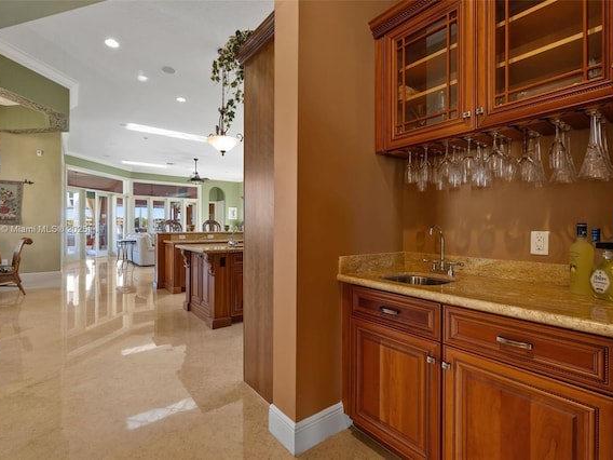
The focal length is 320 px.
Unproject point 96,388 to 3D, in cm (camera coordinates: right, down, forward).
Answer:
(-158, 118, 234)

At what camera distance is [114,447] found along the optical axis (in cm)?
173

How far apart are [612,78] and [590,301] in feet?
2.85

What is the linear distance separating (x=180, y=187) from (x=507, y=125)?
46.1ft

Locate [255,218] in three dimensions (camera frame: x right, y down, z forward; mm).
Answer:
(-381, -84, 2344)

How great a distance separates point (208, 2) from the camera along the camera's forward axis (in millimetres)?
3119

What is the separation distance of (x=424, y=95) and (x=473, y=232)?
895 mm

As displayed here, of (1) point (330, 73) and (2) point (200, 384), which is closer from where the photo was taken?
(1) point (330, 73)

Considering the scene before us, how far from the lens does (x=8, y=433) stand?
181cm

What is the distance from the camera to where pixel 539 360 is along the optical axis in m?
1.18

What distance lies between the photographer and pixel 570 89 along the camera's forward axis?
139 centimetres

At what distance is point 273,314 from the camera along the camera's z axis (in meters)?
2.01

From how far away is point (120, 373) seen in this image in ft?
8.52

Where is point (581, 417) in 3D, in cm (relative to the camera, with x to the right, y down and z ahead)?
(90, 62, 110)

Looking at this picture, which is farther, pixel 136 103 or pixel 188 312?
pixel 136 103

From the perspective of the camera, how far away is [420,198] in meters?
2.29

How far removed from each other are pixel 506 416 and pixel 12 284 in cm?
813

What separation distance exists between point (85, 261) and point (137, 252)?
207cm

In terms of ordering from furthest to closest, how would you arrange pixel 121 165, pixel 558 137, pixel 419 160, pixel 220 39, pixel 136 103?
pixel 121 165, pixel 136 103, pixel 220 39, pixel 419 160, pixel 558 137

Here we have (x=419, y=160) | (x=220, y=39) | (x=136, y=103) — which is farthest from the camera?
(x=136, y=103)

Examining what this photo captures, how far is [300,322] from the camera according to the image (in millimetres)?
1748

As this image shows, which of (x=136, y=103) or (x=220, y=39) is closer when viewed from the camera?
(x=220, y=39)

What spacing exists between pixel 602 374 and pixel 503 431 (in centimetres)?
43
